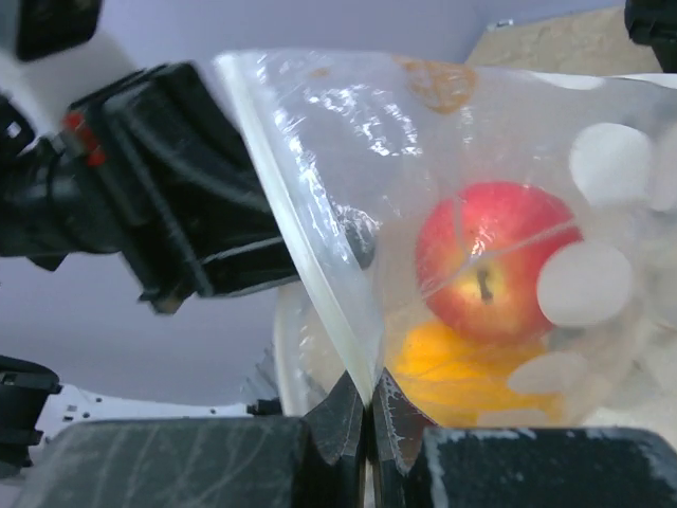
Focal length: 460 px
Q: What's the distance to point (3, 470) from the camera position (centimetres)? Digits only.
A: 41.9
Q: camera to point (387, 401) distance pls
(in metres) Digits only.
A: 0.100
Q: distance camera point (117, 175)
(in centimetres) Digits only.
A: 18.5
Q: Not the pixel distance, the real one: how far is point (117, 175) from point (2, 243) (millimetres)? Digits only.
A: 96
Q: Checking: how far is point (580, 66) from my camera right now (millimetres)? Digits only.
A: 622
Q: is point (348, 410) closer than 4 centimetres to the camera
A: no
